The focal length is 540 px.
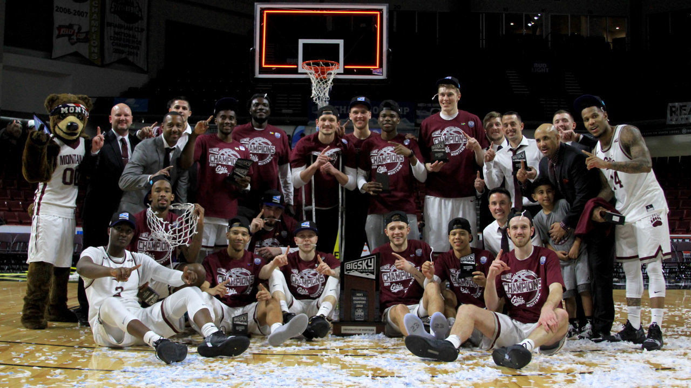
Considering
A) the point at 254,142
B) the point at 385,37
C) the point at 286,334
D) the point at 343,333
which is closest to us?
the point at 286,334

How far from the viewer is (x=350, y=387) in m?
3.46

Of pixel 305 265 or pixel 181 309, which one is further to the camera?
pixel 305 265

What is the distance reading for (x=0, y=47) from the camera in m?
17.7

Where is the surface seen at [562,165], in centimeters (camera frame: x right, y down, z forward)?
(224, -30, 556)

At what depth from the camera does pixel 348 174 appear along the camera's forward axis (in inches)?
254

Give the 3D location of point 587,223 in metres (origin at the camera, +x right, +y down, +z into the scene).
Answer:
(2.32, 0.28, 5.18)

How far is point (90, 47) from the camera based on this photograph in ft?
65.0

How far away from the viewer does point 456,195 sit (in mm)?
6160

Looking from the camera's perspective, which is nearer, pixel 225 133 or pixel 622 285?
pixel 225 133

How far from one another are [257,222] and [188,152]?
1054mm

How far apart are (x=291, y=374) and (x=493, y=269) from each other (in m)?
1.86

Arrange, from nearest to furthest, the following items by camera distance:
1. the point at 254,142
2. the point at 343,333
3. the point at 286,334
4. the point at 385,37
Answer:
the point at 286,334
the point at 343,333
the point at 254,142
the point at 385,37

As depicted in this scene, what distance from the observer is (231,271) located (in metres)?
5.43

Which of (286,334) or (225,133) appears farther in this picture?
(225,133)

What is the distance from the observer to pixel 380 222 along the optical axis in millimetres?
6238

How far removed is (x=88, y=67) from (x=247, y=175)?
16.6 meters

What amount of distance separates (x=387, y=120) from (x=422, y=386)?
3.47 meters

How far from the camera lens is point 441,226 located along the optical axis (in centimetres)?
615

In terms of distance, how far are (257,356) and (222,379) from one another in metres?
0.78

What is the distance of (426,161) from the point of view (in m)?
6.51

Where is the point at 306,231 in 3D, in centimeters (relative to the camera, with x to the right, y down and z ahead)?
(-41, 40, 571)

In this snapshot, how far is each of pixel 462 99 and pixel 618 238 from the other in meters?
14.8
